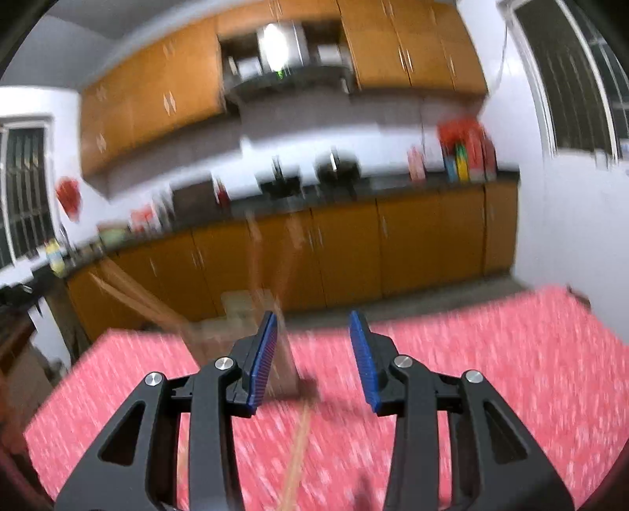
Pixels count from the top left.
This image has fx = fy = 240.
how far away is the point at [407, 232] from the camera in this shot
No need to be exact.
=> 5 ft
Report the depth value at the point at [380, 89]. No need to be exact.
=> 5 ft
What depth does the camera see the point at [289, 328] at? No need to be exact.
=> 5 ft
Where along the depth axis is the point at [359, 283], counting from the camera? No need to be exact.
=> 5 ft
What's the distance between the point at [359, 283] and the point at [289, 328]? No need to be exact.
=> 2 ft
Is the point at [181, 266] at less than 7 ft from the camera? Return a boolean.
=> true
